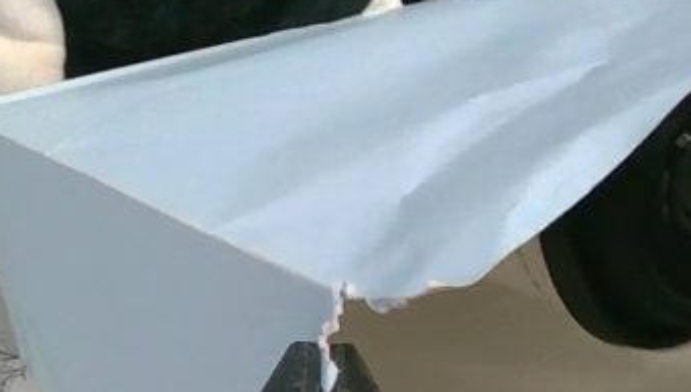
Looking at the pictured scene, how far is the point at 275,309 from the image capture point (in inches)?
6.28

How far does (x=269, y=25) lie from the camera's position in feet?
1.309

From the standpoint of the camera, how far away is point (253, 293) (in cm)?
16.3

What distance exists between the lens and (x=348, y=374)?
123mm

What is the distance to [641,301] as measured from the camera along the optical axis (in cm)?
22.6

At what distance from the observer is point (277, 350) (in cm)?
16.0

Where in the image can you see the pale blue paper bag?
[389, 149]

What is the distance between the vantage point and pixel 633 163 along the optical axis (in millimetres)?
222
